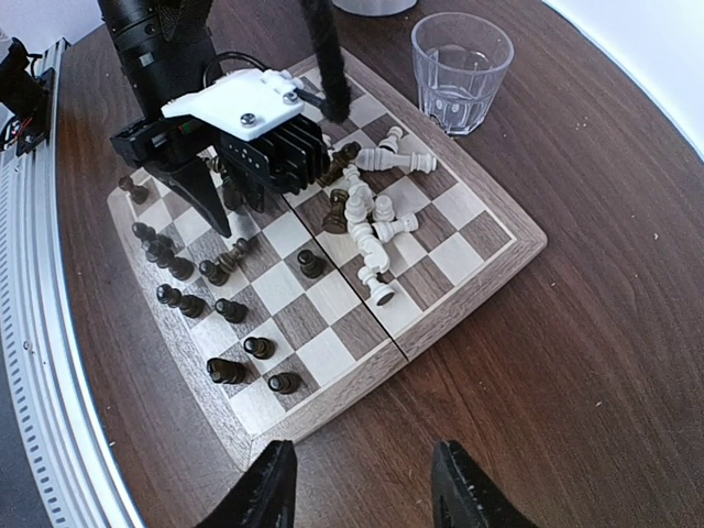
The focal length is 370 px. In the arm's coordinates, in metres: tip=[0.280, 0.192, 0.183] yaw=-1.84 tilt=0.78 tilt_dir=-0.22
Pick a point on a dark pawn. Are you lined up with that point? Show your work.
Dark pawn: at (191, 305)
Spot straight below the gripper: (375, 422)
Offset right in the image ≈ -0.131 m
Offset up in the image ≈ 0.081 m
Image right, in the arm's axes = (cos(yaw), sin(yaw)) = (cos(-1.84), sin(-1.84)) = (-0.266, -0.964)
Image up, in the arm's axes = (-sin(yaw), cos(yaw)) = (0.964, -0.266)
Move = offset right * image right + offset up * image up = -0.131 * (-0.266, -0.964) + 0.081 * (0.964, -0.266) = (0.113, 0.105) m
Goal = tip + move = (0.280, 0.192) + (0.113, 0.105) = (0.393, 0.297) m
Distance to move = sqrt(0.113^2 + 0.105^2) = 0.154 m
Lined up (within 0.02 m)? 0.154 >= 0.02, so no
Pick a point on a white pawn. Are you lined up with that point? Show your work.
White pawn: at (382, 292)
Spot straight below the gripper: (375, 422)
Offset right in the image ≈ 0.007 m
Offset up in the image ≈ 0.086 m
Image right, in the arm's axes = (cos(yaw), sin(yaw)) = (cos(-1.84), sin(-1.84)) = (-0.266, -0.964)
Image up, in the arm's axes = (-sin(yaw), cos(yaw)) = (0.964, -0.266)
Move = offset right * image right + offset up * image up = 0.007 * (-0.266, -0.964) + 0.086 * (0.964, -0.266) = (0.081, -0.030) m
Goal = tip + move = (0.280, 0.192) + (0.081, -0.030) = (0.361, 0.162) m
Distance to move = sqrt(0.081^2 + (-0.030)^2) = 0.086 m
Lined up (within 0.02 m)? 0.086 >= 0.02, so no
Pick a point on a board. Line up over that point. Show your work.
Board: at (345, 343)
Spot straight below the gripper: (375, 422)
Offset right in the image ≈ -0.018 m
Offset up in the image ≈ 0.055 m
Image right, in the arm's axes = (cos(yaw), sin(yaw)) = (cos(-1.84), sin(-1.84)) = (-0.266, -0.964)
Image up, in the arm's axes = (-sin(yaw), cos(yaw)) = (0.964, -0.266)
Move = offset right * image right + offset up * image up = -0.018 * (-0.266, -0.964) + 0.055 * (0.964, -0.266) = (0.058, 0.003) m
Goal = tip + move = (0.280, 0.192) + (0.058, 0.003) = (0.338, 0.195) m
Distance to move = sqrt(0.058^2 + 0.003^2) = 0.058 m
Lined up before moving (within 0.02 m)? 0.058 >= 0.02, so no
